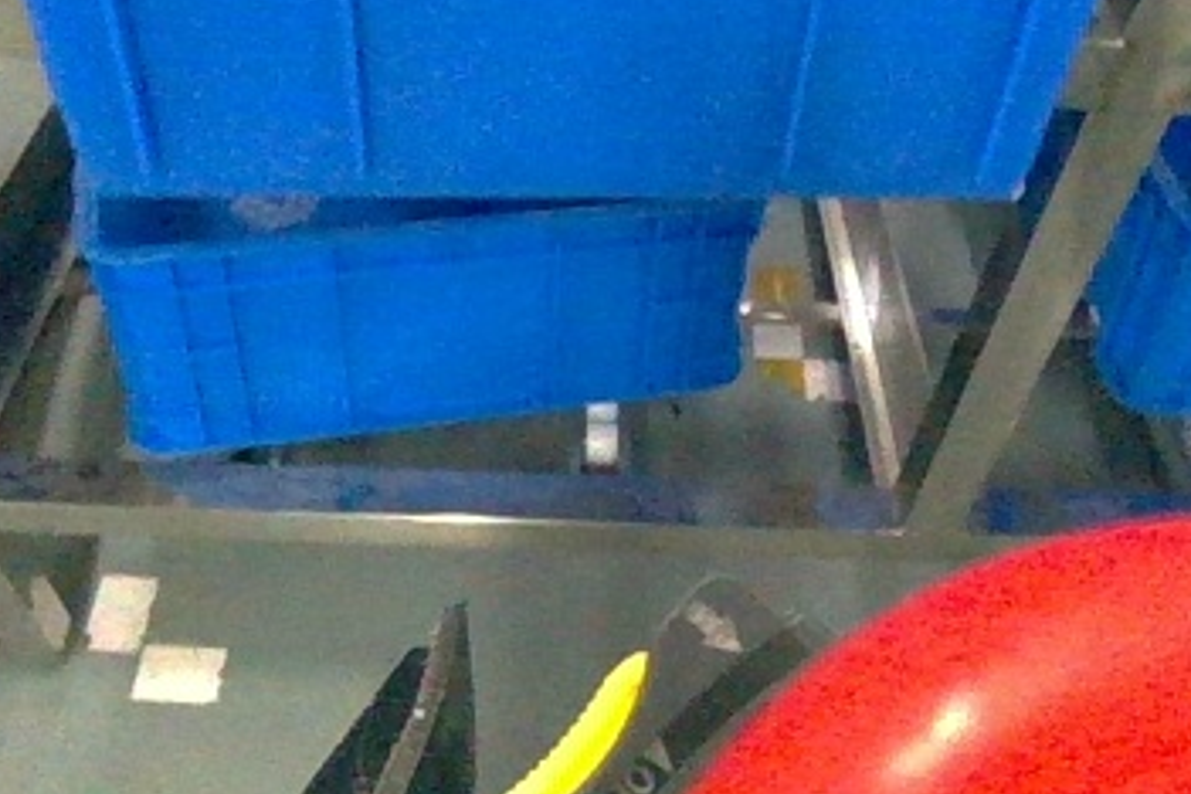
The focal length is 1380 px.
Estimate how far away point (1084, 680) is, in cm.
7.8
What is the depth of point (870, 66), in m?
0.42
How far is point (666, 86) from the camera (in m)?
0.41
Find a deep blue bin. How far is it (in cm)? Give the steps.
Location: (371, 317)
Edges: (111, 323), (739, 333)
Size in the image = sqrt((739 - 111)^2 + (333 - 323)^2) = 628 px
True size ≈ 39.8 cm
Depth = focal length * true size / size in the image = 1380 * 39.8 / 628 = 87.5 cm
